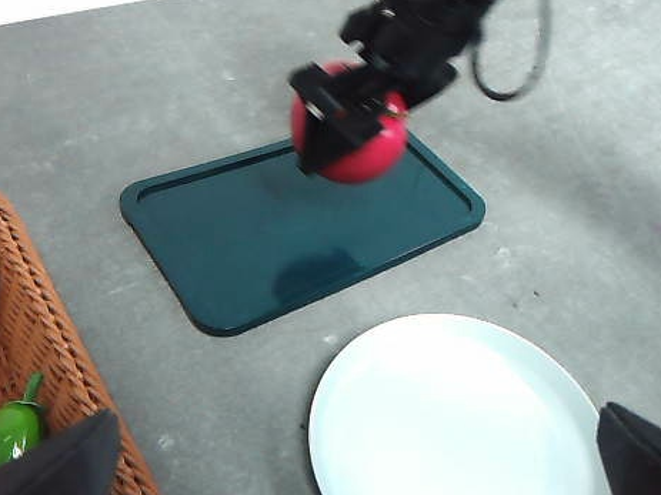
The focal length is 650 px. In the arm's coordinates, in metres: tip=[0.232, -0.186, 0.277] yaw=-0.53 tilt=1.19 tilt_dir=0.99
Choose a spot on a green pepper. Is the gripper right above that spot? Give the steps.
Green pepper: pixel (4, 432)
Going straight down, the gripper lands: below the picture
Gap right in the picture ≈ -0.157 m
Gap up in the picture ≈ 0.112 m
Picture right, in the arm's axes = (cos(yaw), sin(yaw)) = (cos(-0.53), sin(-0.53)) = (0.863, -0.506)
Picture up, in the arm's axes = (-sin(yaw), cos(yaw)) = (0.506, 0.863)
Move = gap right × picture right + gap up × picture up = -0.157 × (0.863, -0.506) + 0.112 × (0.506, 0.863) = (-0.079, 0.176) m
Goal = tip + move = (0.232, -0.186) + (-0.079, 0.176) = (0.153, -0.010) m
Distance to move = √((-0.079)² + 0.176²) = 0.193 m
Lined up (within 0.02 m)? 0.193 ≥ 0.02, so no
